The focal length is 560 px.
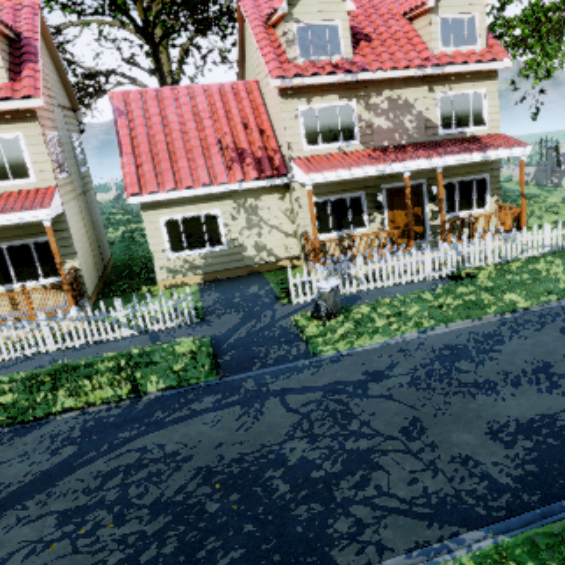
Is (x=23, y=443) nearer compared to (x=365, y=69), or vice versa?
(x=23, y=443)

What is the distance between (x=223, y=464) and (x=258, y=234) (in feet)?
40.6

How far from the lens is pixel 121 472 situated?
375 inches

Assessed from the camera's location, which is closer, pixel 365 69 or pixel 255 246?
pixel 365 69

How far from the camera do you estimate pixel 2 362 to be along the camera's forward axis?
51.8ft

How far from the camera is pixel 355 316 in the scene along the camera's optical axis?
49.5 ft

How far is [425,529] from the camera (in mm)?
6798

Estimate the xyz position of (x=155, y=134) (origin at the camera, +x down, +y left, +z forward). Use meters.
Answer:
(-4.97, 4.13, 20.68)

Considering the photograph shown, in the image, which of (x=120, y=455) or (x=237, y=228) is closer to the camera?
(x=120, y=455)

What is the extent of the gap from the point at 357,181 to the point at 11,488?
14.2 metres

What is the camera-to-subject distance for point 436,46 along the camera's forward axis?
63.6 feet

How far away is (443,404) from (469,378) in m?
1.18

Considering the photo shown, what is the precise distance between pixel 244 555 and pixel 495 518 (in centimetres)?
325

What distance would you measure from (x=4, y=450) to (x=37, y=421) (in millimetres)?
1080

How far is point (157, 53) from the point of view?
34827mm

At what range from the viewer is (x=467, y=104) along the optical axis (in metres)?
20.1

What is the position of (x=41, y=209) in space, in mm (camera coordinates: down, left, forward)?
(-1861, 6280, 16582)

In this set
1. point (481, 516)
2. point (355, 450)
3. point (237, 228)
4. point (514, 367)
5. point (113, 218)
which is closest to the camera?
point (481, 516)

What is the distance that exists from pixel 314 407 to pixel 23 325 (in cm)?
1027

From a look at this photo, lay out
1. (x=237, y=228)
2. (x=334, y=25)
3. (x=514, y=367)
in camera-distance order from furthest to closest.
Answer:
(x=237, y=228)
(x=334, y=25)
(x=514, y=367)

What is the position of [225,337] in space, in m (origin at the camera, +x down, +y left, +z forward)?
(1.49, 1.38, 14.98)

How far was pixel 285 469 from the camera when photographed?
28.6 ft

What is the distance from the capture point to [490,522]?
6.68 meters
